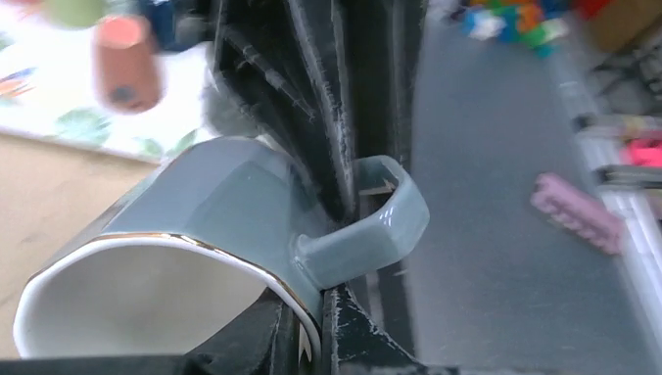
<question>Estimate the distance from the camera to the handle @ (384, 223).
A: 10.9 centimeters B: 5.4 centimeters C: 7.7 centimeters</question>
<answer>A</answer>
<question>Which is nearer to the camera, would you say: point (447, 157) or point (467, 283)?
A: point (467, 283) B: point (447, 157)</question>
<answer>A</answer>
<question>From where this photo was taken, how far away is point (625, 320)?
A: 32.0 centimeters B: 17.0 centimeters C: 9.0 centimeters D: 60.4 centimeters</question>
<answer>D</answer>
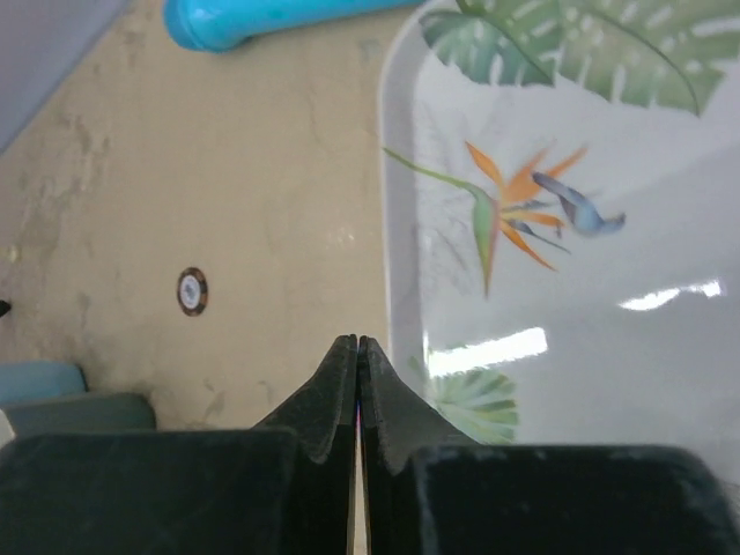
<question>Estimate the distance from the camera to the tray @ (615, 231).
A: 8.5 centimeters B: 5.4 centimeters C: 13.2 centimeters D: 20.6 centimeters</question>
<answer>D</answer>
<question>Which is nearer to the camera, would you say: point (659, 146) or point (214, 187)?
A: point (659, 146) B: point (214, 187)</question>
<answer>A</answer>
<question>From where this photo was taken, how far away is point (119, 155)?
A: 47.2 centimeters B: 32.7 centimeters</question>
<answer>A</answer>
